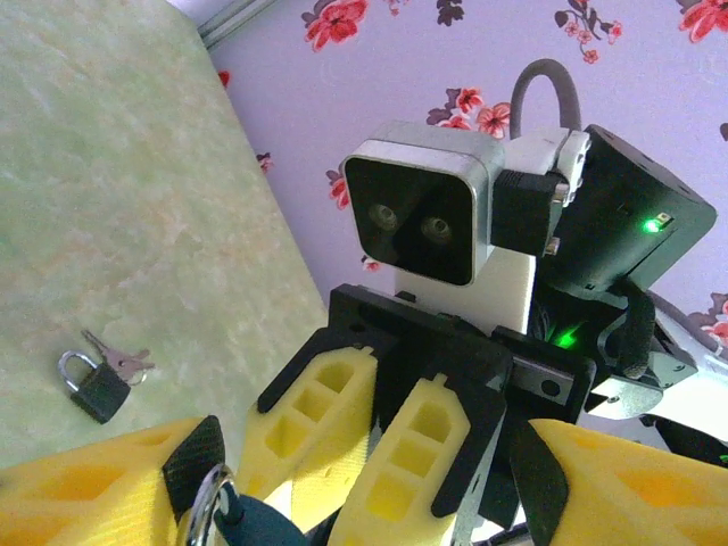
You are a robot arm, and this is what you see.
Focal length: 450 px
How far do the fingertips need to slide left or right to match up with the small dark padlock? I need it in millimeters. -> 181 millimeters left
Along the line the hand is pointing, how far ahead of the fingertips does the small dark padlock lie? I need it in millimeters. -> Roughly 150 millimeters
